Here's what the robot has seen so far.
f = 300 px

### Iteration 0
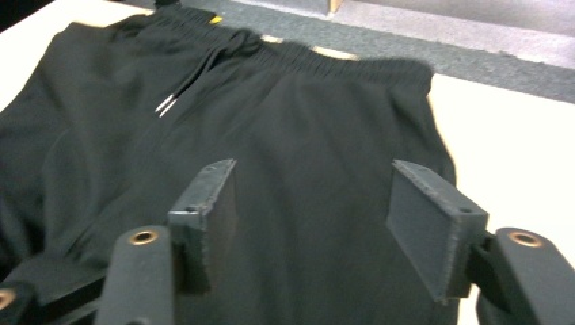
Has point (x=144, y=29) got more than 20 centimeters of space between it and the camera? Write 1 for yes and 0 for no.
1

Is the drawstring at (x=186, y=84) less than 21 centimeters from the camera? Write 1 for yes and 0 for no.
0

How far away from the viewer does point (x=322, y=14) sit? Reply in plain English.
Point (x=322, y=14) appears at a camera distance of 139.0 centimeters.

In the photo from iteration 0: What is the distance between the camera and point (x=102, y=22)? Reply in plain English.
From where the picture was taken, point (x=102, y=22) is about 41.0 centimeters away.

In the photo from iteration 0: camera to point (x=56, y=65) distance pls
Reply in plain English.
Point (x=56, y=65) lies at roughly 34.1 centimeters from the camera.


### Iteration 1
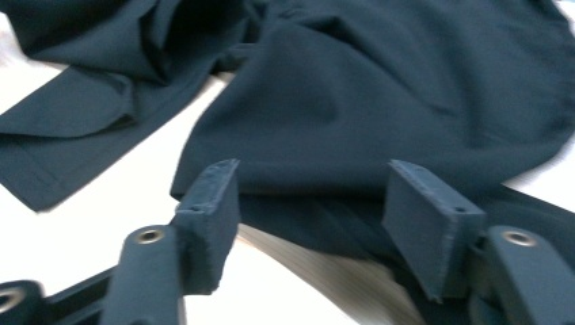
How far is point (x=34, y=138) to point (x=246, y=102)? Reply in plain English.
The straight-line distance between point (x=34, y=138) and point (x=246, y=102) is 23.4 centimeters.

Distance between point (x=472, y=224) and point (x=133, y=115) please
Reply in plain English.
The actual distance between point (x=472, y=224) and point (x=133, y=115) is close to 32.6 centimeters.

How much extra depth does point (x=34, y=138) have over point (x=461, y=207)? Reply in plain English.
Subtracting the depth of point (x=461, y=207) from that of point (x=34, y=138) gives 23.4 centimeters.

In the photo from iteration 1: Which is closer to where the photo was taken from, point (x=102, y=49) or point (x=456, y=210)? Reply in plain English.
Between point (x=102, y=49) and point (x=456, y=210), the one more in the foreground is point (x=456, y=210).

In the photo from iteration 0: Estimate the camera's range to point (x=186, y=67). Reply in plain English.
Point (x=186, y=67) sits 32.3 centimeters from the camera.

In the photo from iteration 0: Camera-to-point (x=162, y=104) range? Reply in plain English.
Point (x=162, y=104) is at a depth of 29.8 centimeters.

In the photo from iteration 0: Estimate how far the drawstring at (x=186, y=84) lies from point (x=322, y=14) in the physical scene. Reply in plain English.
Between point (x=322, y=14) and the drawstring at (x=186, y=84), the distance is 127.6 centimeters.

